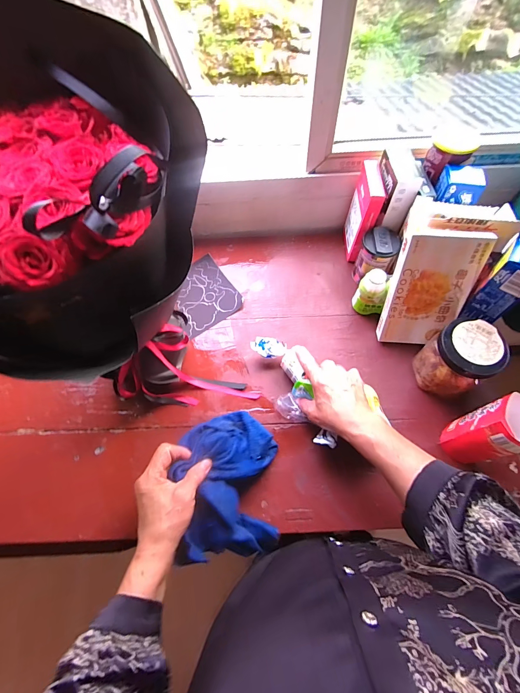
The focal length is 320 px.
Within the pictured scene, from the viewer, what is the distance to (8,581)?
1312 mm

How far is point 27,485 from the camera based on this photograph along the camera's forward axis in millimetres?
502

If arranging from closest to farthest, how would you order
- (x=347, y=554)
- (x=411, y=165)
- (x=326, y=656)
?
1. (x=326, y=656)
2. (x=347, y=554)
3. (x=411, y=165)

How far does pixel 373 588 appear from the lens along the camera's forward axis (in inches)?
10.39

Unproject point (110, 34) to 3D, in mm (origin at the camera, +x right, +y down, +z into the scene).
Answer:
(-123, -259, 255)

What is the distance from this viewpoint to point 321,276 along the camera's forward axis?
63.4 cm

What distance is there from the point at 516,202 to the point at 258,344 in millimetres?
596

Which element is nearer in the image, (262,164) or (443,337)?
(443,337)

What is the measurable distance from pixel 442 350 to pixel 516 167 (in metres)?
0.466

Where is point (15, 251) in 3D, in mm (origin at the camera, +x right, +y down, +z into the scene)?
(-169, -67, 222)

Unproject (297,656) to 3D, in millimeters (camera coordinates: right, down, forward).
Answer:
(25, 201, 214)

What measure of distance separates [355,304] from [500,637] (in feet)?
1.503

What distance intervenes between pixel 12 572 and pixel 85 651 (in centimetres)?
144.3

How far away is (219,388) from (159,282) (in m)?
0.250

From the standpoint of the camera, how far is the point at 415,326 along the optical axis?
52.5 centimetres

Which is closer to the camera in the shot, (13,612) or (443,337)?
(443,337)

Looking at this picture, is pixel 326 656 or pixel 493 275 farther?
pixel 493 275

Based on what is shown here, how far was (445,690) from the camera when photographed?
0.601 ft

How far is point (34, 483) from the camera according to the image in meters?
0.504

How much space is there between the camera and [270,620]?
10.20 inches

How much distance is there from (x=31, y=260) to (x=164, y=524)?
290 mm

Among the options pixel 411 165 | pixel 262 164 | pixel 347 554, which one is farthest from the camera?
pixel 262 164

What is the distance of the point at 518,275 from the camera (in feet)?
1.322
